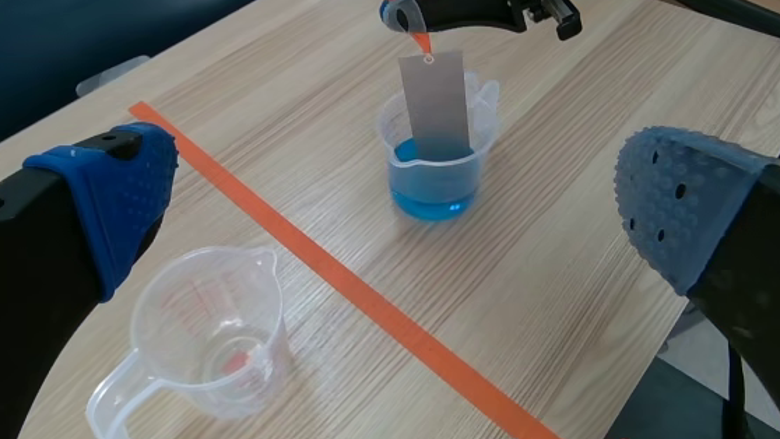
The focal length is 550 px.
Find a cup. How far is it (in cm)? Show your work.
Pixel: (207, 320)
Opposite edges: (151, 281), (222, 417)
Size in pixels = √((222 − 151)² + (417 − 281)²) = 153 px
Actual size ≈ 9.9 cm
Depth = focal length × actual size / size in pixels = 550 × 9.9 / 153 = 35.6 cm
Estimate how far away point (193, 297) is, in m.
0.37
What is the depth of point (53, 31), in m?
0.69
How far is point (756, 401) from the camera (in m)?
0.55
